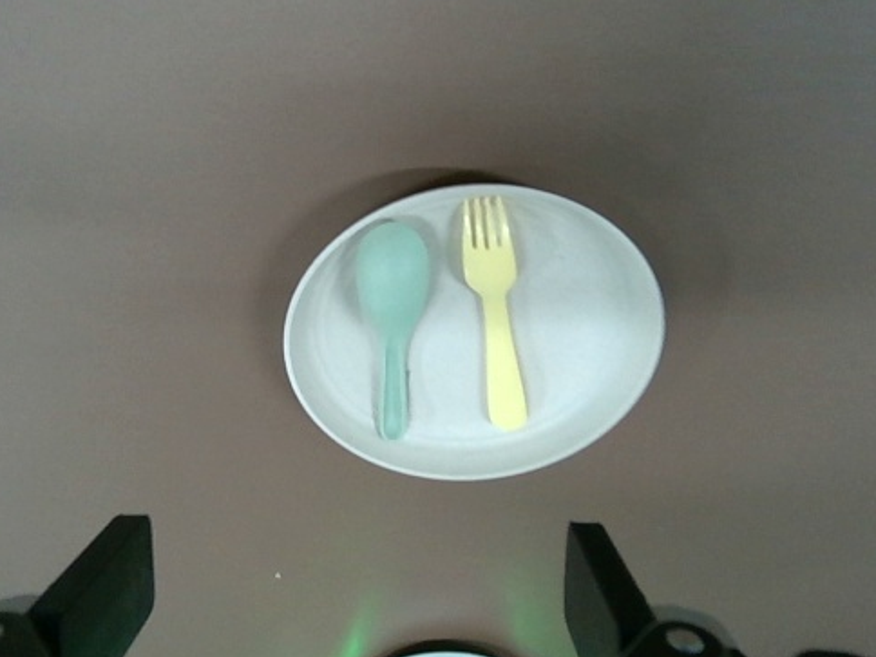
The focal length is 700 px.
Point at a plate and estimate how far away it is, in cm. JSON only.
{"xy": [587, 314], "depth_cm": 38.8}
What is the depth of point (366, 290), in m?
0.355
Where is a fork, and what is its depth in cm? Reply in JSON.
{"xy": [485, 250], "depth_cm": 35.0}
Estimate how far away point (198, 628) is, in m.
0.557
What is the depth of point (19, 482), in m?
0.455
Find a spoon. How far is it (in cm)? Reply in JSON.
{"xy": [393, 274], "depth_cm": 34.7}
